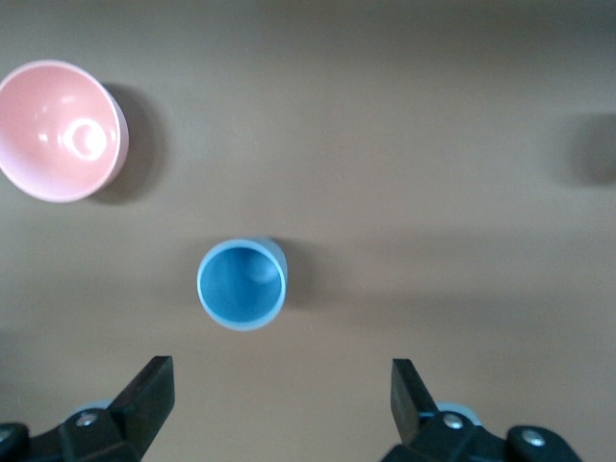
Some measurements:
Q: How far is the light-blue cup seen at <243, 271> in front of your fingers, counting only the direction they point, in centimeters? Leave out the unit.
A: 25.9
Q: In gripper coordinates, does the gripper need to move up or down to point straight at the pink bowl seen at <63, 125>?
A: up
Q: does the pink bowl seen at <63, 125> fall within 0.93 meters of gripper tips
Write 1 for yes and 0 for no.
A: 1
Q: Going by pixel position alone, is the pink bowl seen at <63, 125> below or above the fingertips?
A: above
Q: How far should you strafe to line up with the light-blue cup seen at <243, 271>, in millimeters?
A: left 63
